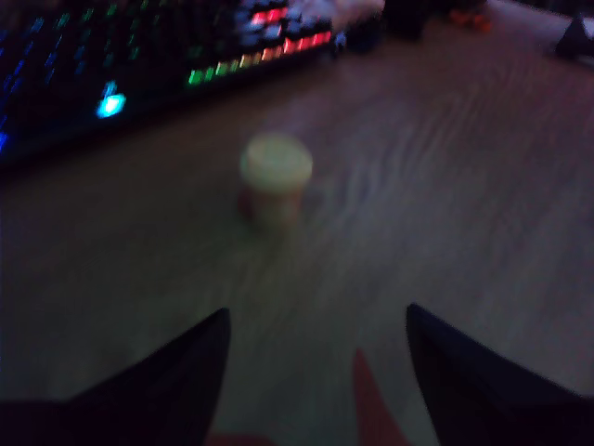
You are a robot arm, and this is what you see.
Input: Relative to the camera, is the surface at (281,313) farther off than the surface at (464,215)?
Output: no
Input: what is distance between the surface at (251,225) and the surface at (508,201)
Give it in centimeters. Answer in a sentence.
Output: It comes to 15.9 cm.
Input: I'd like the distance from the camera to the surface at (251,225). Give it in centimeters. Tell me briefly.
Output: 23.0 cm.
